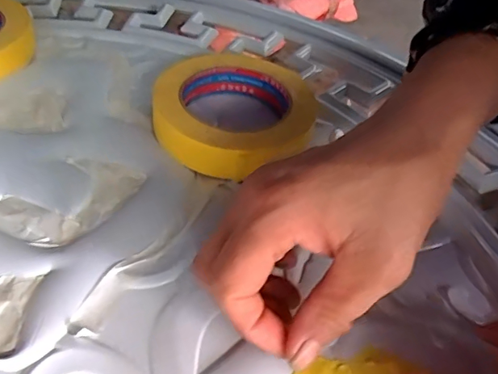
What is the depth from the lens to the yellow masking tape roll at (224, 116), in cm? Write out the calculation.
Opposite edges: (151, 111), (317, 111)
True size parallel to the image plane ≈ 12.0 cm
Size in the image = 317 − 151 = 166 px
Focal length ≈ 470 px
Distance from the camera = focal length × true size / size in the image = 470 × 12.0 / 166 = 34.0 cm
